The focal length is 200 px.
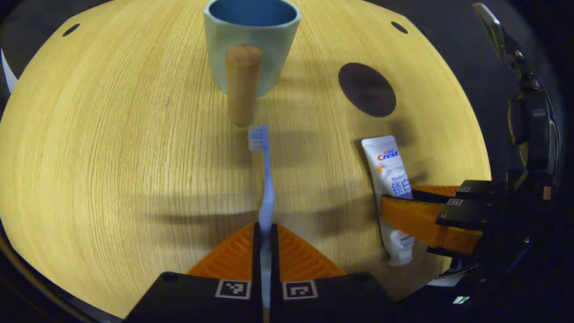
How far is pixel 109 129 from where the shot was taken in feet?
0.475

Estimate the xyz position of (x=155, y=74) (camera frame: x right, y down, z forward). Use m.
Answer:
(-0.150, -0.111, 0.170)

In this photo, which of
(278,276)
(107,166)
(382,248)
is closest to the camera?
(278,276)

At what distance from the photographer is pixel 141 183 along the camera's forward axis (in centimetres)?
14.7

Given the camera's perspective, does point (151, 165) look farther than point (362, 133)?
No

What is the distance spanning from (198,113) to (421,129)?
1.001 feet

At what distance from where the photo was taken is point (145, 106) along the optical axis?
0.530 ft

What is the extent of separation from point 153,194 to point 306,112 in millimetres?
177

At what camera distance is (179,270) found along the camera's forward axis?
0.460 feet

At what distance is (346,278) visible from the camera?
0.073 metres

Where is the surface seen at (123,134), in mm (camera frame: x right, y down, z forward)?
(-164, -26, 149)

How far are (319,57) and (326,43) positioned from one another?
0.141 ft

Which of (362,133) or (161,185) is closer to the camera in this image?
(161,185)

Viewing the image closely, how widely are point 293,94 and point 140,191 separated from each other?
190 millimetres

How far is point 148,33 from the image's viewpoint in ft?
0.581

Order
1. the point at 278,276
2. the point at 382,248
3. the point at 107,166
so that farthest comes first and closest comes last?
the point at 382,248 → the point at 107,166 → the point at 278,276

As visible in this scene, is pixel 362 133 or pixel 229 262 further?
pixel 362 133

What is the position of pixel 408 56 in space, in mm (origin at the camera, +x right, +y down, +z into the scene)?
(259, -229, 298)

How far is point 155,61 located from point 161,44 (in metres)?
0.038

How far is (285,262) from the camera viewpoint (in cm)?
9.0

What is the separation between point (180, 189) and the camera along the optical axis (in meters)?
0.157

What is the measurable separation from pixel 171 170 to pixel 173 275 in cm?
11.8

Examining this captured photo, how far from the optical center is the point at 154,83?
0.552 ft
